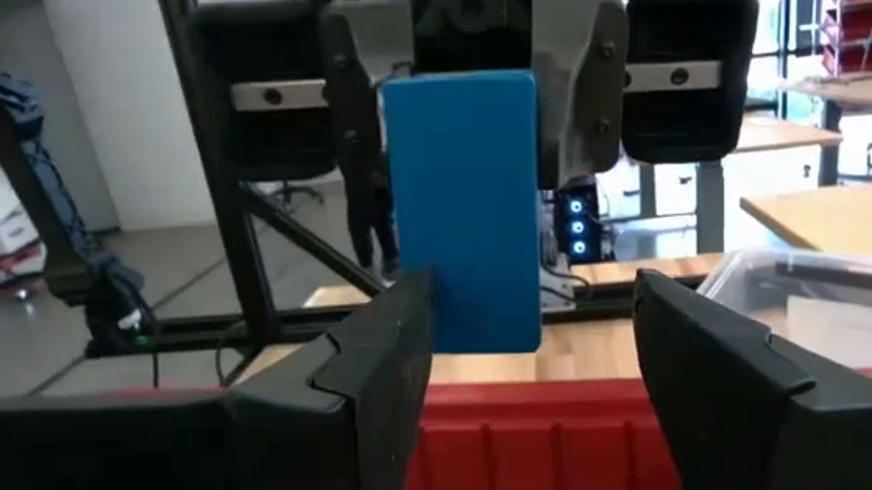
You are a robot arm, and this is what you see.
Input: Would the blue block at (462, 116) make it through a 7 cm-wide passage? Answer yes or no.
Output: yes
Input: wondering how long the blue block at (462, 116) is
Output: 6.0 cm
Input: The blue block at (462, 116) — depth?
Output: 10.1 cm
